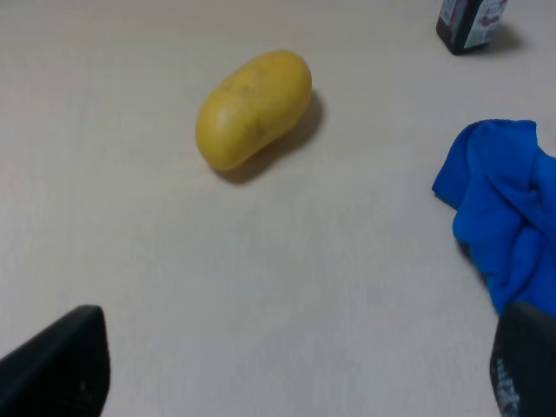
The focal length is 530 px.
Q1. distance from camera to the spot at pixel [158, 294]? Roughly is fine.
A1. about 385 mm

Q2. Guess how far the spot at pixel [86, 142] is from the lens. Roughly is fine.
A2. about 458 mm

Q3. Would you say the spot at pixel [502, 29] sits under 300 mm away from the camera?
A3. no

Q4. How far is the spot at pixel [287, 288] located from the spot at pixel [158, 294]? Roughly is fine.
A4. about 94 mm

